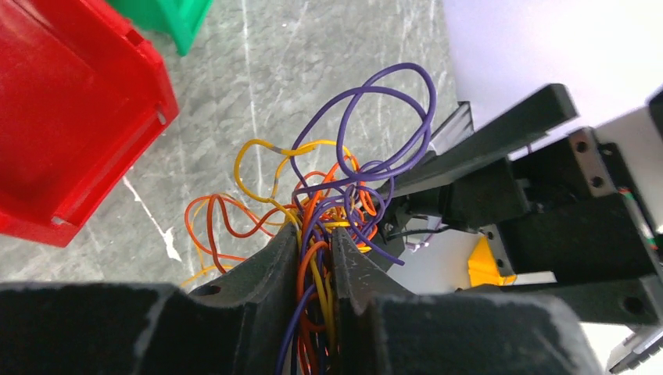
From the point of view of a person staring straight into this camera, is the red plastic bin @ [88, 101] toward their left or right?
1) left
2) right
2)
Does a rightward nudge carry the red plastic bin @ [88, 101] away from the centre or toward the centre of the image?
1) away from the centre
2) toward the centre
2)
